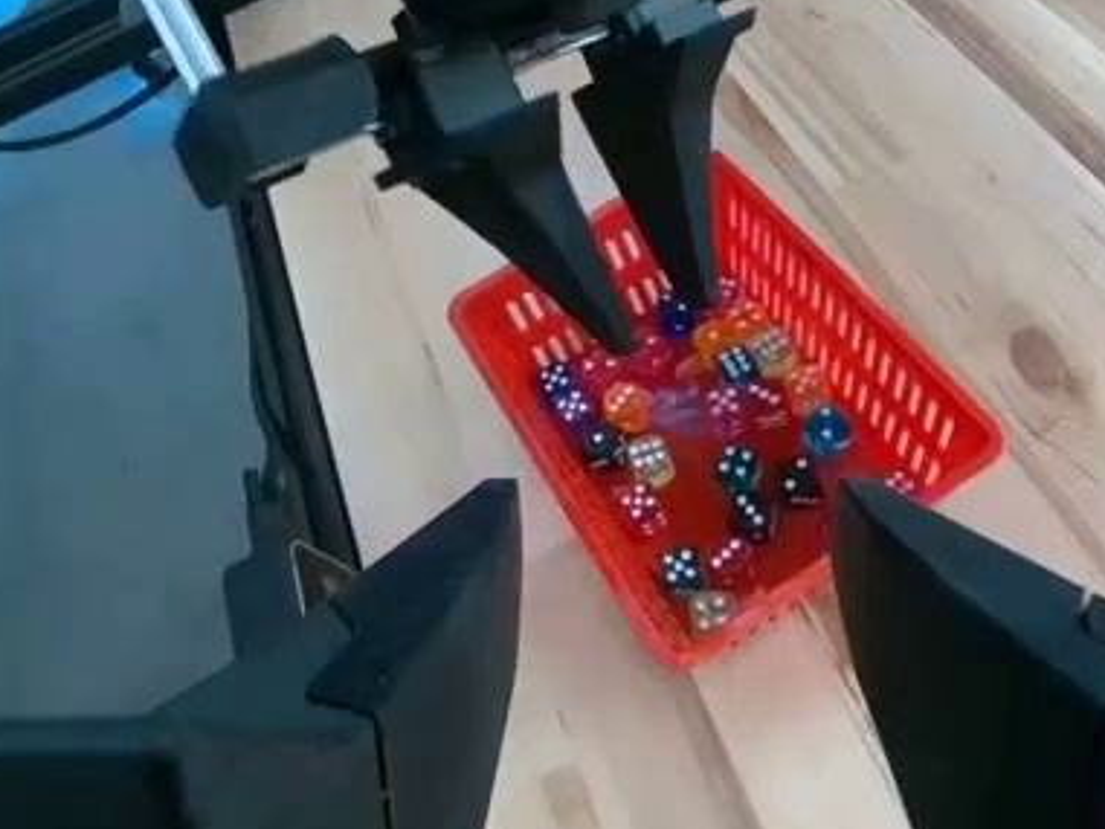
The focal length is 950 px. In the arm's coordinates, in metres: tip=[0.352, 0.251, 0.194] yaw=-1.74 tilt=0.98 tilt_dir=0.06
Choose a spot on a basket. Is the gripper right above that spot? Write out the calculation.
Basket: pixel (926, 439)
Where the gripper would land: (865, 788)
Offset right in the picture ~ 0.034 m
Offset up in the picture ~ 0.094 m
Picture right, in the arm's axes = (cos(yaw), sin(yaw)) = (cos(-1.74), sin(-1.74)) = (-0.168, -0.986)
Picture up, in the arm's axes = (-sin(yaw), cos(yaw)) = (0.986, -0.168)
Move = offset right * picture right + offset up * picture up = 0.034 * (-0.168, -0.986) + 0.094 * (0.986, -0.168) = (0.087, -0.049) m
New position = tip + move = (0.352, 0.251) + (0.087, -0.049) = (0.439, 0.202) m
Distance to move = sqrt(0.087**2 + (-0.049)**2) = 0.100 m
Lined up (within 0.02 m)? 0.100 >= 0.02, so no
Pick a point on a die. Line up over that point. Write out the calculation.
Die: pixel (825, 427)
Where the gripper would land: (865, 788)
Offset right in the picture ~ 0.003 m
Offset up in the picture ~ 0.111 m
Picture right, in the arm's axes = (cos(yaw), sin(yaw)) = (cos(-1.74), sin(-1.74)) = (-0.168, -0.986)
Picture up, in the arm's axes = (-sin(yaw), cos(yaw)) = (0.986, -0.168)
Move = offset right * picture right + offset up * picture up = 0.003 * (-0.168, -0.986) + 0.111 * (0.986, -0.168) = (0.109, -0.022) m
New position = tip + move = (0.352, 0.251) + (0.109, -0.022) = (0.461, 0.229) m
Distance to move = sqrt(0.109**2 + (-0.022)**2) = 0.111 m
Already lined up (within 0.02 m)? 0.111 >= 0.02, so no
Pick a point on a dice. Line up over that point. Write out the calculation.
Dice: pixel (741, 468)
Where the gripper would land: (865, 788)
Offset right in the picture ~ -0.026 m
Offset up in the picture ~ 0.098 m
Picture right, in the arm's axes = (cos(yaw), sin(yaw)) = (cos(-1.74), sin(-1.74)) = (-0.168, -0.986)
Picture up, in the arm's axes = (-sin(yaw), cos(yaw)) = (0.986, -0.168)
Move = offset right * picture right + offset up * picture up = -0.026 * (-0.168, -0.986) + 0.098 * (0.986, -0.168) = (0.101, 0.009) m
New position = tip + move = (0.352, 0.251) + (0.101, 0.009) = (0.453, 0.260) m
Distance to move = sqrt(0.101**2 + 0.009**2) = 0.101 m
Already lined up (within 0.02 m)? 0.101 >= 0.02, so no
